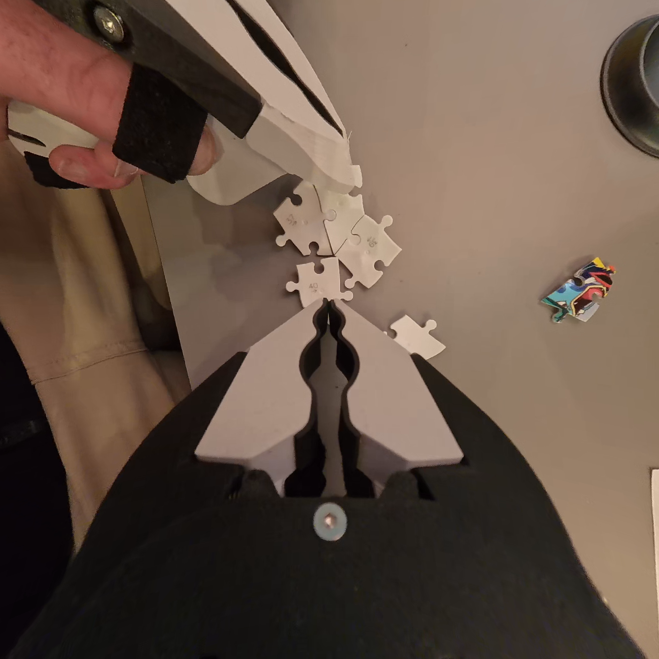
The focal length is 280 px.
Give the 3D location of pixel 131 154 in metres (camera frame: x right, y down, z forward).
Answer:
(-0.065, -0.057, 0.091)

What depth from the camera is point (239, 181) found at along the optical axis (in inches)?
4.76

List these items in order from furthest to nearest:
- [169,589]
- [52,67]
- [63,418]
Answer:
[63,418] → [52,67] → [169,589]

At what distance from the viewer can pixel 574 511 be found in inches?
6.02

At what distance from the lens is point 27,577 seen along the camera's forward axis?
0.125 meters

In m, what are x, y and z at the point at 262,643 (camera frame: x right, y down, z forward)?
(-0.009, 0.042, 0.037)

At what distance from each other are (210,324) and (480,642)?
0.497 ft

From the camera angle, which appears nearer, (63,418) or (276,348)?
(276,348)

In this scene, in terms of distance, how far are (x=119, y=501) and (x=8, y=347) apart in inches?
5.93

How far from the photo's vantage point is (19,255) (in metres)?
0.158

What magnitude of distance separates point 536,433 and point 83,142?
26.4 cm

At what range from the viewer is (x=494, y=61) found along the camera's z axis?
0.166m

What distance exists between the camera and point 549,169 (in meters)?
0.164

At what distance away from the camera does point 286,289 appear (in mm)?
154

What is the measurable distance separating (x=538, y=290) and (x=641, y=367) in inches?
2.82

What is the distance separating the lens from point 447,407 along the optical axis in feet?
0.251

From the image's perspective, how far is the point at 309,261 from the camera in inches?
6.20

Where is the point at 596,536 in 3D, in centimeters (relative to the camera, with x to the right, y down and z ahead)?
(14.4, 11.2, 15.2)

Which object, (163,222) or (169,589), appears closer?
(169,589)

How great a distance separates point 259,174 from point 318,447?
0.135m

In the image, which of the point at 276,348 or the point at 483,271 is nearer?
the point at 276,348

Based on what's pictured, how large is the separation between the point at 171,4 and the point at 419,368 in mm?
118

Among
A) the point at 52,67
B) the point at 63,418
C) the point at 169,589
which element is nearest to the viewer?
the point at 169,589
